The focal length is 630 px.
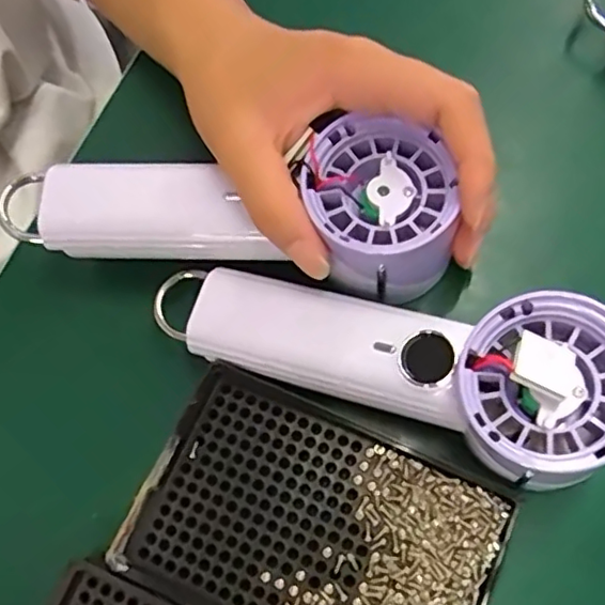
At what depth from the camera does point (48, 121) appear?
0.410 metres

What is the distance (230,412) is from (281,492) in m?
0.040

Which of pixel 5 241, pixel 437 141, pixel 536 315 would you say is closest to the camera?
pixel 536 315

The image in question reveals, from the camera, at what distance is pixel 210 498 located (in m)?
0.254

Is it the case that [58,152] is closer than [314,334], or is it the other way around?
[314,334]

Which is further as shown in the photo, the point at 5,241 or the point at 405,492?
the point at 5,241

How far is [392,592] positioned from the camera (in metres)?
0.232

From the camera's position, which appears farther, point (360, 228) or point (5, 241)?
point (5, 241)

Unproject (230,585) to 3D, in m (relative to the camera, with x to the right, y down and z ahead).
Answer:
(-0.028, 0.110, 0.242)

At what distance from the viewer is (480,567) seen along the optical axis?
230mm

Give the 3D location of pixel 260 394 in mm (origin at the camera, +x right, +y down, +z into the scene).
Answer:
(-18, 39, 266)

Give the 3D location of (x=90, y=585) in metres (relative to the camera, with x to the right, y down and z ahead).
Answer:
(-0.084, 0.112, 0.249)

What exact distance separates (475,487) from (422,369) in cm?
5.2

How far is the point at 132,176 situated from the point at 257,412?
0.370ft

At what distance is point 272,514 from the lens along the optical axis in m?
0.249

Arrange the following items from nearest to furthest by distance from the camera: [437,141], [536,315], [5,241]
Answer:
1. [536,315]
2. [437,141]
3. [5,241]

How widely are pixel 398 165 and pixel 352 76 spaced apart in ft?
0.126

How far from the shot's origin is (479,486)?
23.7cm

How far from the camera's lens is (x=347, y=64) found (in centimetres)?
24.4

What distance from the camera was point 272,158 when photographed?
0.248 meters

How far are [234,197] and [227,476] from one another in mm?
115

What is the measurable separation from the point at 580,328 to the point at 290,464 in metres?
0.125

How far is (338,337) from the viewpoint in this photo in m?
0.248
